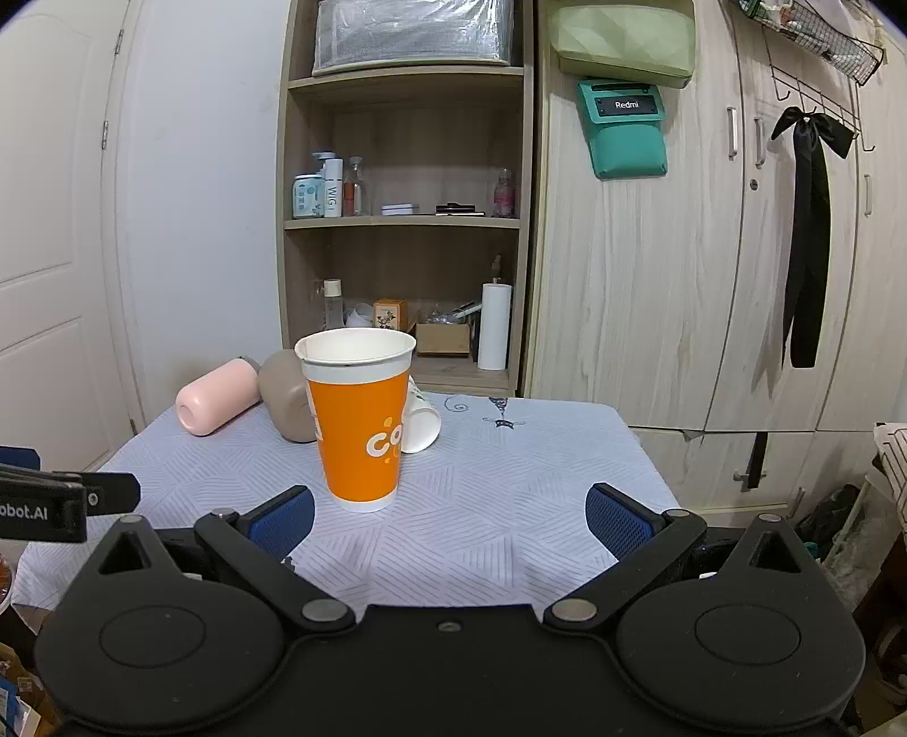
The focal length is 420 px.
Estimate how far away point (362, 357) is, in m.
0.335
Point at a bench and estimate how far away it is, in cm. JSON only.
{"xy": [511, 499], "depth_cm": 35.5}
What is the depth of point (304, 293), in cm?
88.2
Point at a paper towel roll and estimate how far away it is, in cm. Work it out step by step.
Location: (495, 326)
Opposite edges: (491, 370), (497, 283)
Size in the image = sqrt((497 - 491)**2 + (370 - 283)**2) = 87 px
Actual size ~ 18.2 cm
Depth = focal length * actual size / size in the image = 420 * 18.2 / 87 = 87.9 cm
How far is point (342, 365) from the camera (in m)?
0.271
